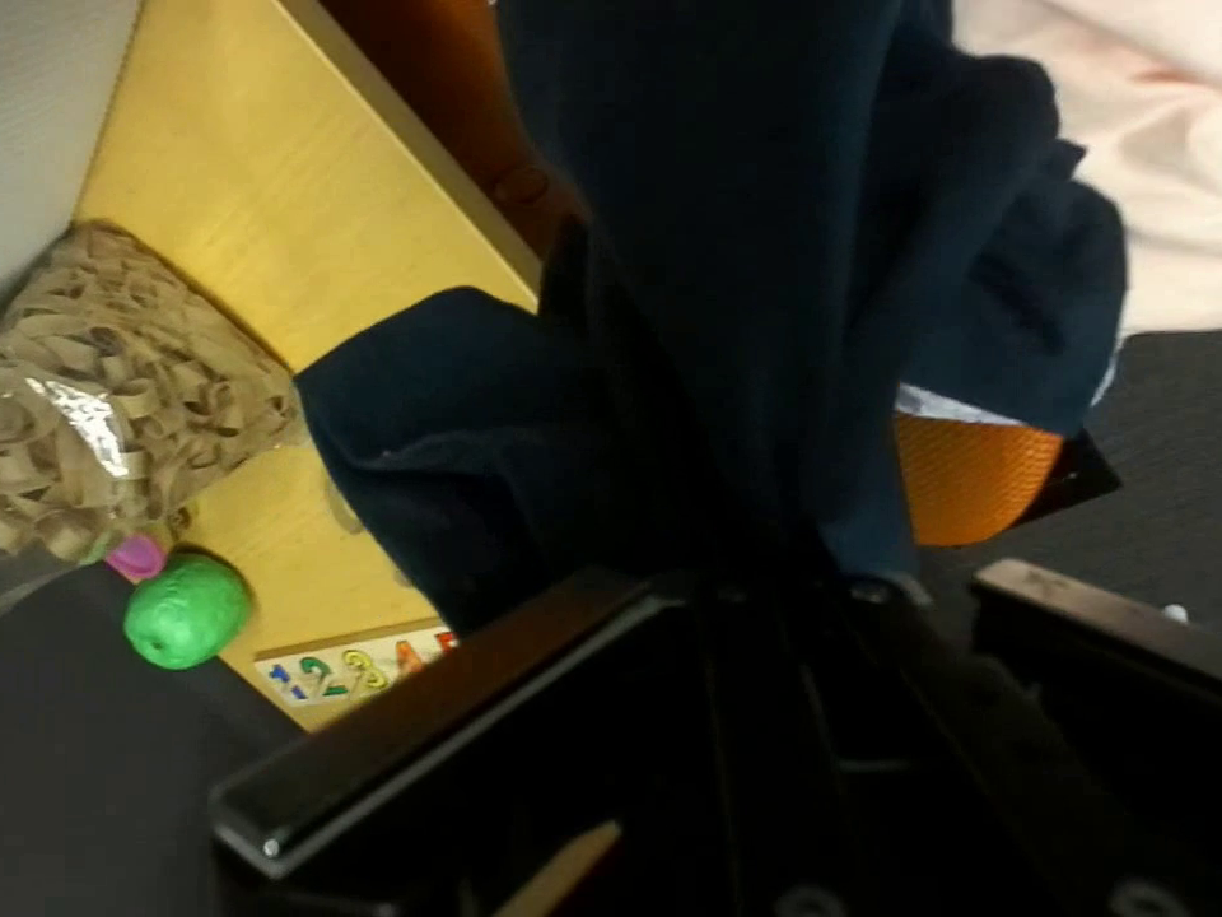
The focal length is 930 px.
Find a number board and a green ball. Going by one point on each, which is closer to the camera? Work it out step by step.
Number board: pixel (336, 670), depth: about 72.6 cm
Green ball: pixel (190, 603), depth: about 64.8 cm
Depths: 64.8 < 72.6
Closer to the camera: green ball
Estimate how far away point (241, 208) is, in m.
0.51
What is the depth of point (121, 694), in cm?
71.6
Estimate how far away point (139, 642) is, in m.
0.65
